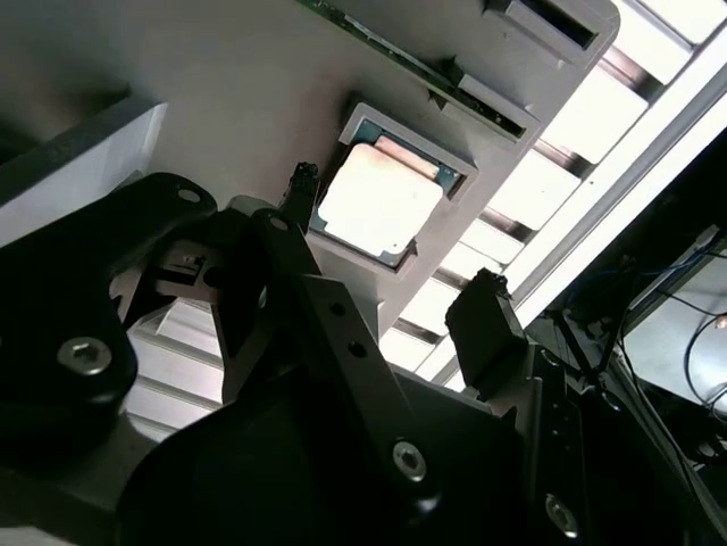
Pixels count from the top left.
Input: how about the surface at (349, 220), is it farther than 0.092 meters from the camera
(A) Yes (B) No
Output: A
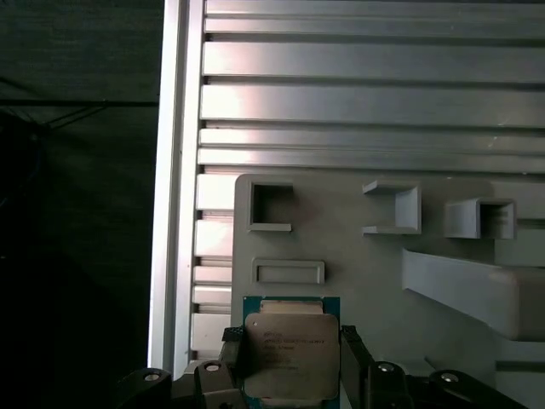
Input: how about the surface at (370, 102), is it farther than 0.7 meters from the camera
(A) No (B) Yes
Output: A
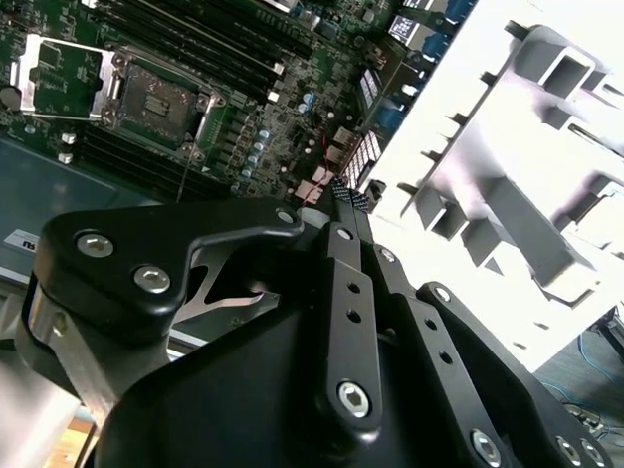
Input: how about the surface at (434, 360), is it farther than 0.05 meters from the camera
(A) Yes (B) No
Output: A
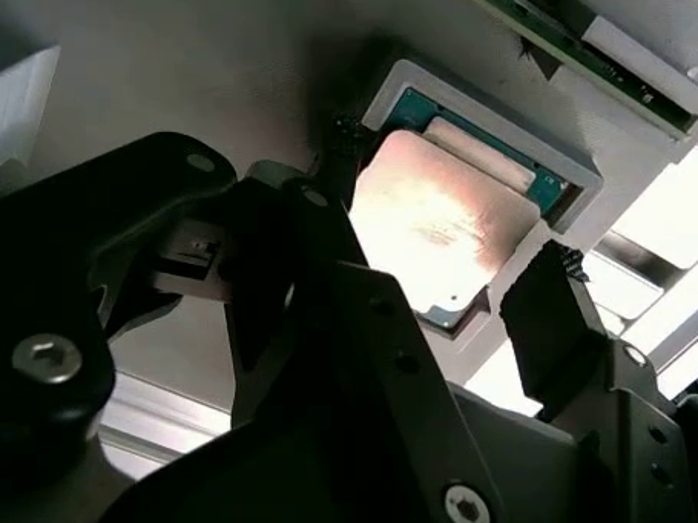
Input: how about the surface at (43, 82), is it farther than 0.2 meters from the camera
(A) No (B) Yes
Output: A
